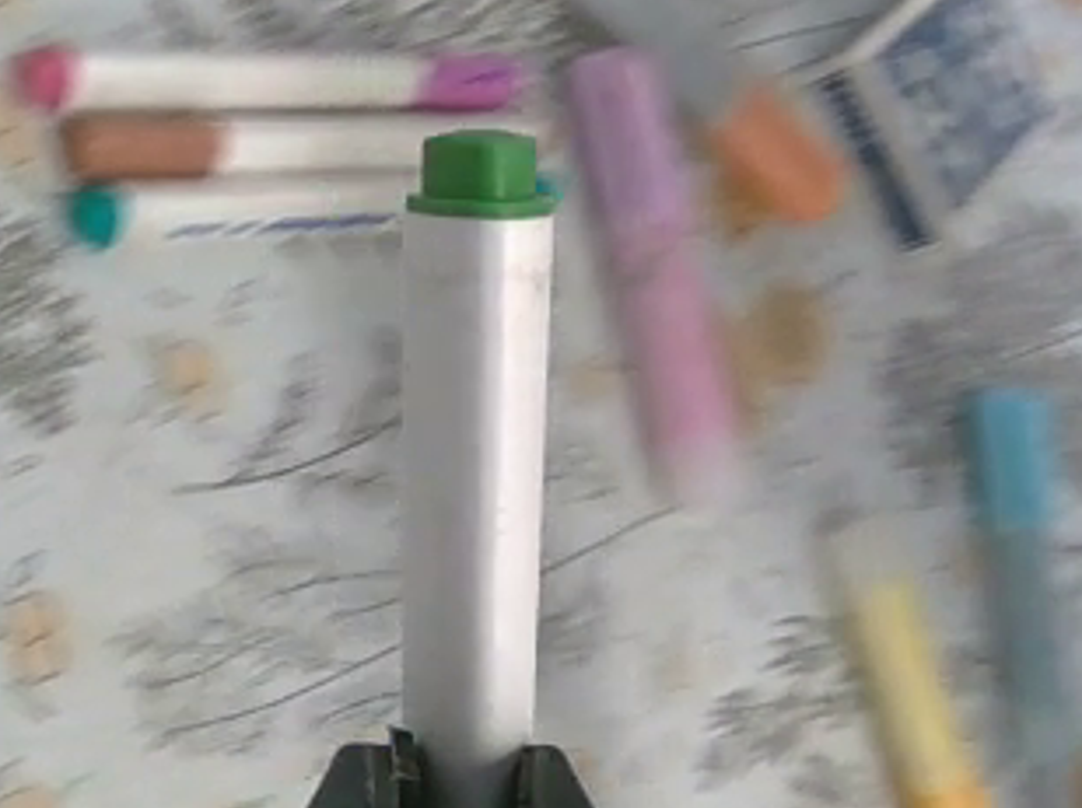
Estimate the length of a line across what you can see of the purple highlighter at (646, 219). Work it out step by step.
Real size ≈ 11.6 cm
Edges: (606, 49), (713, 501)
Size in pixels = √((713 - 606)² + (501 - 49)²) = 464 px
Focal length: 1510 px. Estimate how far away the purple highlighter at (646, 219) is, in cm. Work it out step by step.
Distance = focal length · real size / size in pixels = 1510 · 11.6 / 464 = 37.8 cm
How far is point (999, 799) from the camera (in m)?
0.47
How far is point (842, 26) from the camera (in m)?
0.46
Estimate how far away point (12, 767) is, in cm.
27.3
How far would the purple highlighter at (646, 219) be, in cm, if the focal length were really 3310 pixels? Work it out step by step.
Distance = focal length · real size / size in pixels = 3310 · 11.6 / 464 = 82.8 cm
